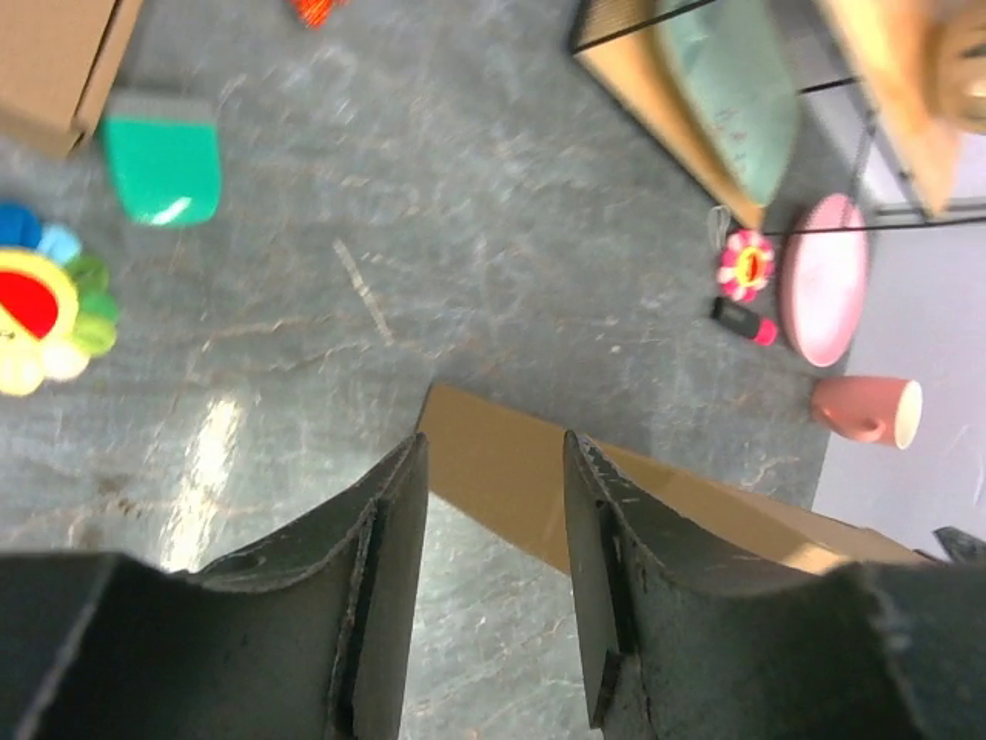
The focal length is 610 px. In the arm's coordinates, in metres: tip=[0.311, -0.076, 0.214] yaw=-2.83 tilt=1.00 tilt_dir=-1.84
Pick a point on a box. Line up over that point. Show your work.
Box: at (63, 47)
Where the gripper would land: (236, 379)
Gap right in the image: about -0.070 m
Gap up in the image: about 0.119 m
Image right, in the arm's axes = (cos(yaw), sin(yaw)) = (cos(-2.83), sin(-2.83)) = (-0.952, -0.307)
Image up, in the arm's axes = (-sin(yaw), cos(yaw)) = (0.307, -0.952)
Move = gap right * image right + gap up * image up = -0.070 * (-0.952, -0.307) + 0.119 * (0.307, -0.952) = (0.103, -0.092) m
Goal = tip + move = (0.311, -0.076) + (0.103, -0.092) = (0.414, -0.168) m
Length of the move = sqrt(0.103^2 + (-0.092)^2) = 0.138 m
Lined up before moving (within 0.02 m)? 0.138 >= 0.02, so no
